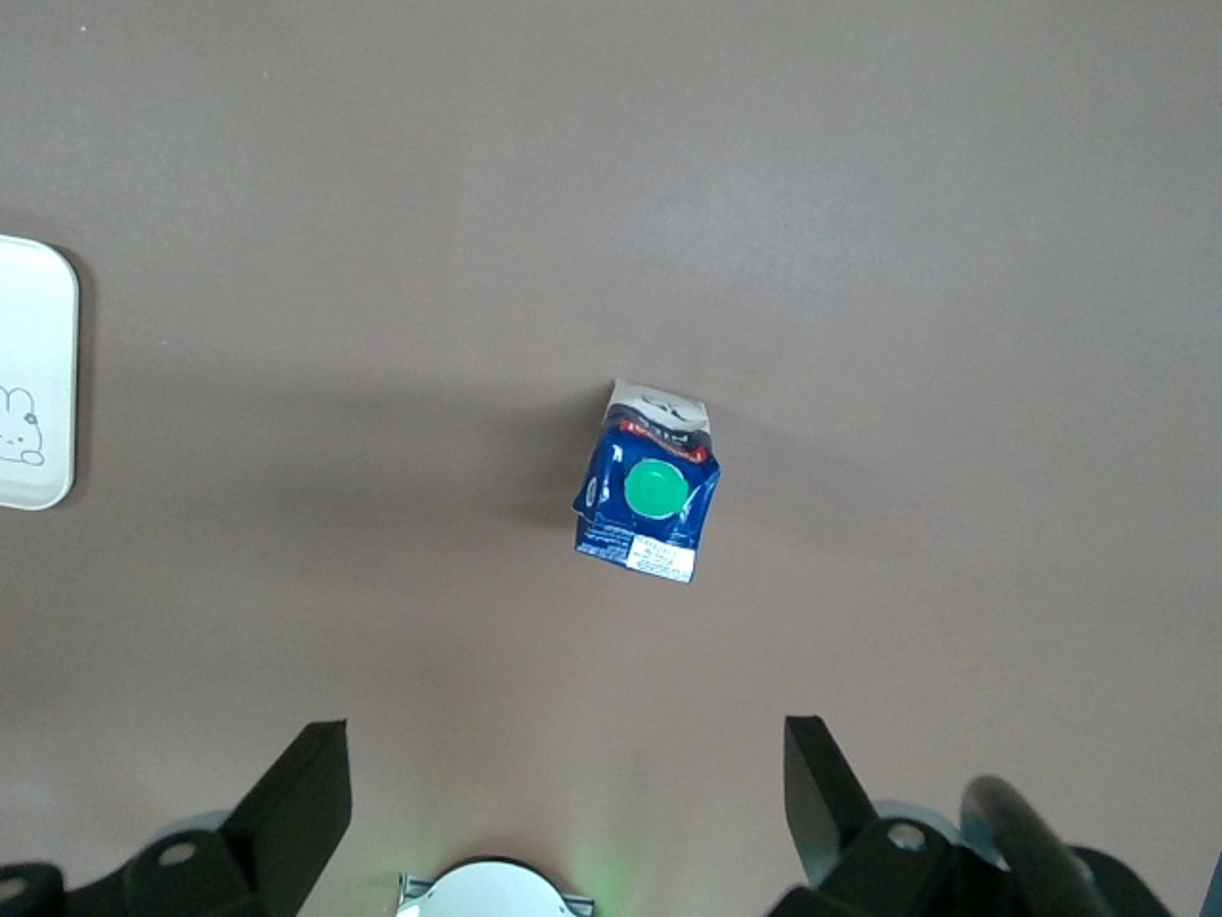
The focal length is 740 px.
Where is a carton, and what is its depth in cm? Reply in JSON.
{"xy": [650, 505], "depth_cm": 41.1}
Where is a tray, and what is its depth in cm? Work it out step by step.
Pixel: (37, 384)
Edge pixels: (40, 243), (40, 509)
Apparent span = 509 - 243 = 266 px
Physical span: about 21.8 cm
Distance = focal length * physical span / apparent span = 740 * 21.8 / 266 = 60.6 cm
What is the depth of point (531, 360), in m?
0.60
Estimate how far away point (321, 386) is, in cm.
60.3
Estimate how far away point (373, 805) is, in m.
0.69
